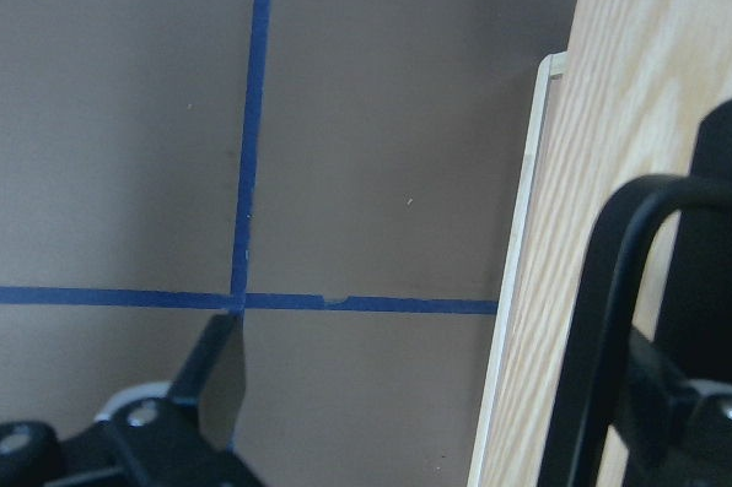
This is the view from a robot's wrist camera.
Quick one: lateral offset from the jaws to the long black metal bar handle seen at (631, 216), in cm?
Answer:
right: 4.7
